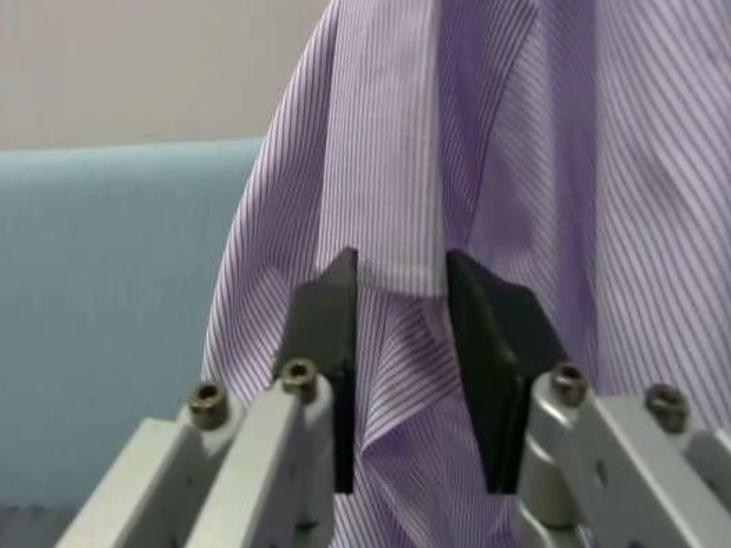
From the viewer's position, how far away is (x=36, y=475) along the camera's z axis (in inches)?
23.77

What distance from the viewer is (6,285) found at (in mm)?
578

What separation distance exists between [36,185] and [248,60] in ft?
1.063

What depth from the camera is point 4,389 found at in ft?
1.930

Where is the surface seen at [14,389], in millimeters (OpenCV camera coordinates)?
(-469, 115, 590)

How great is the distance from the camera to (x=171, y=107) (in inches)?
27.83

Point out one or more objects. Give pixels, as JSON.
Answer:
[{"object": "shirt", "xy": [545, 133]}]

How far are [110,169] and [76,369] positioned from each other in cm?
20.6

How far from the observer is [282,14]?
71.1cm

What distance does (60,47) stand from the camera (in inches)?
26.51

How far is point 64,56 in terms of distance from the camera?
676 mm

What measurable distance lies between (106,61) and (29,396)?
1.252 feet

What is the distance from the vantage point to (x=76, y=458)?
60.8cm

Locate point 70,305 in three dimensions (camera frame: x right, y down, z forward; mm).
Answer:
(-392, 32, 589)

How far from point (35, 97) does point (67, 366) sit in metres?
0.322
